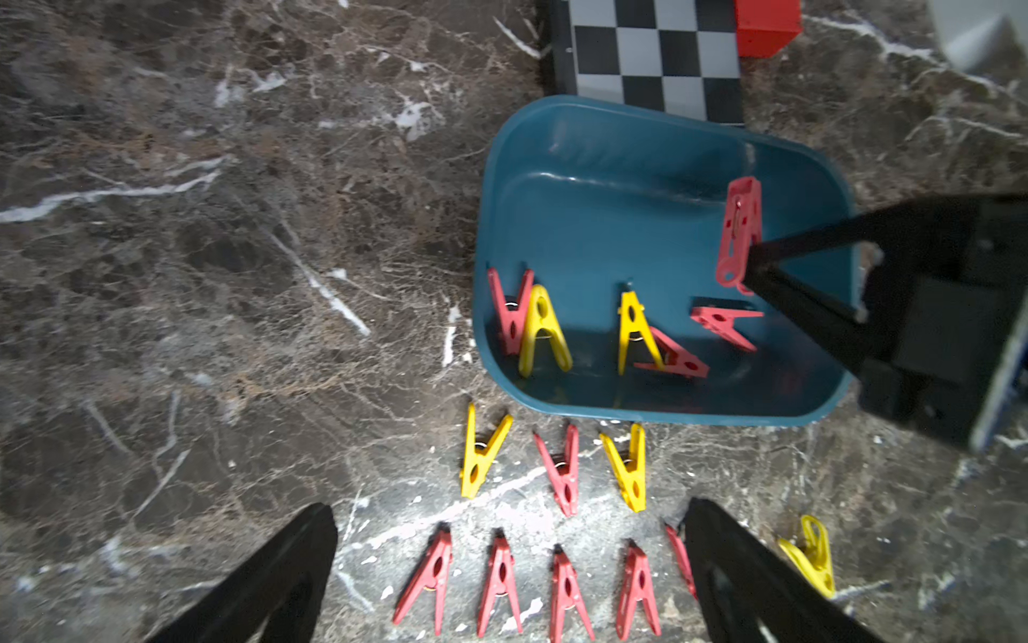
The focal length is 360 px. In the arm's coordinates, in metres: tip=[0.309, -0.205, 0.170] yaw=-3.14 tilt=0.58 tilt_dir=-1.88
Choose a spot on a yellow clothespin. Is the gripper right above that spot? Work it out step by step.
Yellow clothespin: pixel (815, 561)
Where the gripper would land: (460, 410)
Gap right in the image ≈ 0.275 m
Gap up in the image ≈ -0.114 m
Image right, in the arm's axes = (cos(yaw), sin(yaw)) = (cos(-3.14), sin(-3.14)) = (-1.000, -0.002)
Image up, in the arm's axes = (-sin(yaw), cos(yaw)) = (0.002, -1.000)
Move = gap right × image right + gap up × image up = 0.275 × (-1.000, -0.002) + (-0.114) × (0.002, -1.000) = (-0.275, 0.113) m
Goal = tip + move = (0.309, -0.205) + (-0.275, 0.113) = (0.034, -0.092) m
Length of the move = √((-0.275)² + 0.113²) = 0.297 m
Lined up (within 0.02 m)? 0.297 ≥ 0.02, so no
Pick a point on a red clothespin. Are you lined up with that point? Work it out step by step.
Red clothespin: pixel (433, 570)
Where the gripper would land: (460, 410)
Gap right in the image ≈ -0.016 m
Gap up in the image ≈ -0.093 m
Image right, in the arm's axes = (cos(yaw), sin(yaw)) = (cos(-3.14), sin(-3.14)) = (-1.000, -0.002)
Image up, in the arm's axes = (-sin(yaw), cos(yaw)) = (0.002, -1.000)
Move = gap right × image right + gap up × image up = -0.016 × (-1.000, -0.002) + (-0.093) × (0.002, -1.000) = (0.016, 0.093) m
Goal = tip + move = (0.309, -0.205) + (0.016, 0.093) = (0.325, -0.112) m
Length of the move = √(0.016² + 0.093²) = 0.094 m
Lined up (within 0.02 m)? 0.094 ≥ 0.02, so no
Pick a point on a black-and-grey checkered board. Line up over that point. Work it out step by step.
Black-and-grey checkered board: pixel (655, 52)
Where the gripper would land: (460, 410)
Gap right in the image ≈ 0.132 m
Gap up in the image ≈ 0.235 m
Image right, in the arm's axes = (cos(yaw), sin(yaw)) = (cos(-3.14), sin(-3.14)) = (-1.000, -0.002)
Image up, in the arm's axes = (-sin(yaw), cos(yaw)) = (0.002, -1.000)
Move = gap right × image right + gap up × image up = 0.132 × (-1.000, -0.002) + 0.235 × (0.002, -1.000) = (-0.132, -0.235) m
Goal = tip + move = (0.309, -0.205) + (-0.132, -0.235) = (0.177, -0.440) m
Length of the move = √((-0.132)² + (-0.235)²) = 0.270 m
Lined up to begin with (within 0.02 m)? 0.270 ≥ 0.02, so no
